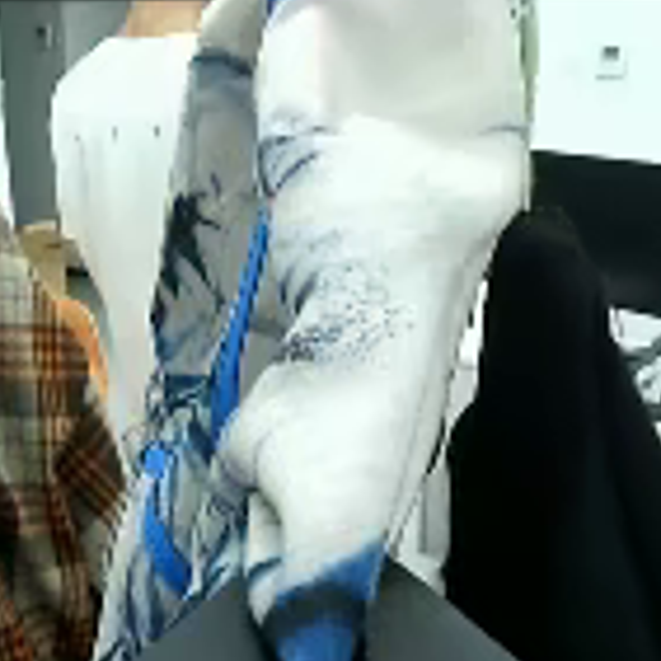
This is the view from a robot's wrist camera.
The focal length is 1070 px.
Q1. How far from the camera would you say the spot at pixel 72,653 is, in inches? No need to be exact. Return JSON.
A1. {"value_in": 45}

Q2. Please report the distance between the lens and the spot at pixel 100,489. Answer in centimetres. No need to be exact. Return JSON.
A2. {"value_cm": 121}

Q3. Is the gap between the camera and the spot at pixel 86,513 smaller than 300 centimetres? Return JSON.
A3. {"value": true}

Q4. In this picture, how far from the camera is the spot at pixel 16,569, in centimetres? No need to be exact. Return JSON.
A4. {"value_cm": 104}

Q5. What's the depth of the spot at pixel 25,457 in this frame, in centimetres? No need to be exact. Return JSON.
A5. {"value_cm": 104}

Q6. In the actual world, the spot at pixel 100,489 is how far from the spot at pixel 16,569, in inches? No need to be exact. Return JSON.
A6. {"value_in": 7}

